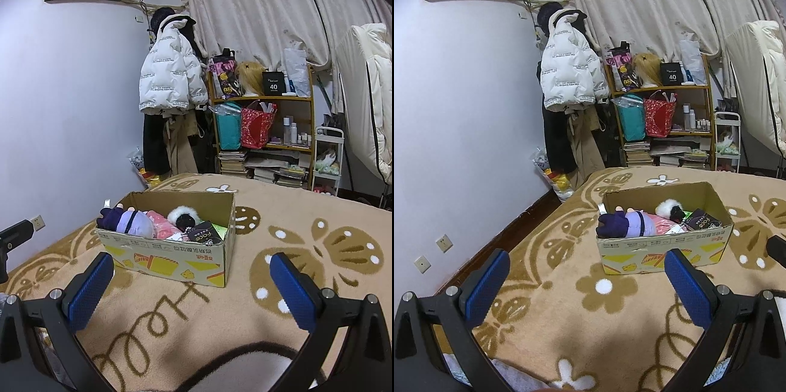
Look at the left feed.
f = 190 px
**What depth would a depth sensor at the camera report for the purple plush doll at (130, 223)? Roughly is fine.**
304 mm

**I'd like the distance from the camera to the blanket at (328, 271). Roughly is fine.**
265 mm

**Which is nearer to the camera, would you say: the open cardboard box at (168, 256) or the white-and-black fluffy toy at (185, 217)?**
The open cardboard box

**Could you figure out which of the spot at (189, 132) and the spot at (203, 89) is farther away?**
The spot at (189, 132)

